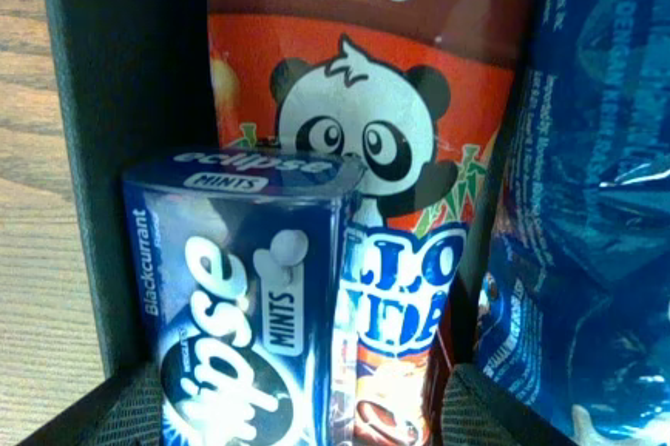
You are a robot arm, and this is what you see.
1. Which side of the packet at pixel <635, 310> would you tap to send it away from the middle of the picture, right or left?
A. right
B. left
B
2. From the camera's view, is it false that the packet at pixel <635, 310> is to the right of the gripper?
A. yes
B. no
B
